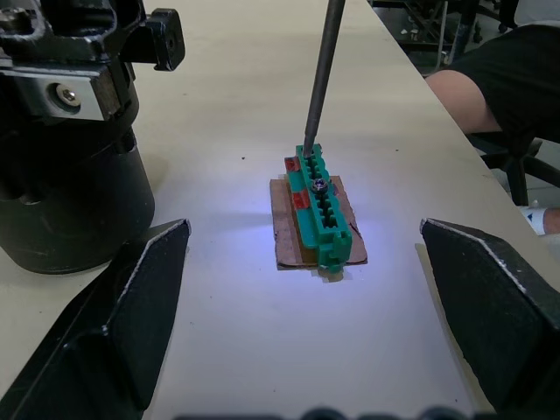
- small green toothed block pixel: (x=317, y=209)
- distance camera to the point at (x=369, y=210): 12.1 cm
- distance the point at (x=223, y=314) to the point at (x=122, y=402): 3.4 cm
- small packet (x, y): not in the image
